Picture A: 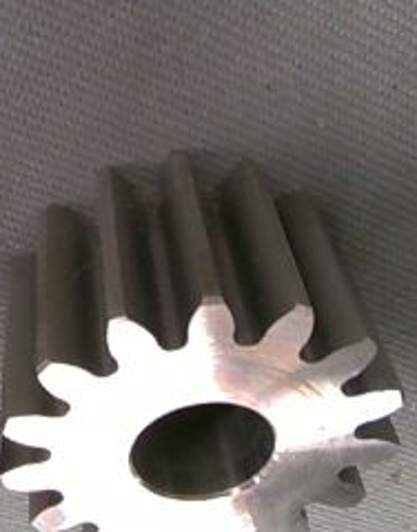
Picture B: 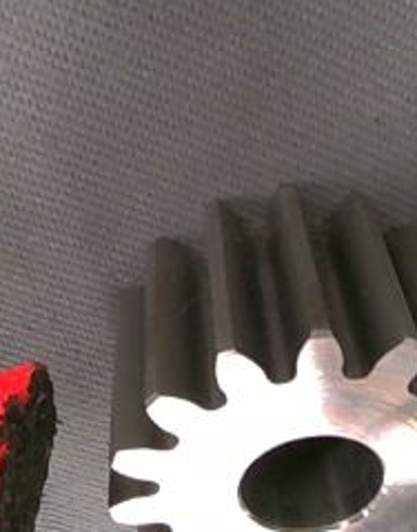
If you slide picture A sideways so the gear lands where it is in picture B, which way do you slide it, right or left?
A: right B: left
A
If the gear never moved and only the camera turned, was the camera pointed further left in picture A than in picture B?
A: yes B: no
B
